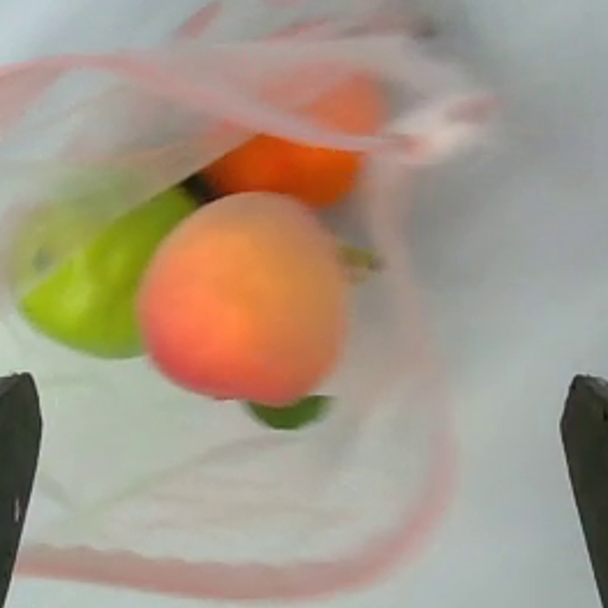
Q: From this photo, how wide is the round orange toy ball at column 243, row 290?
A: 0.072 meters
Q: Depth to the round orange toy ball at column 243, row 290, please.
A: 0.292 meters
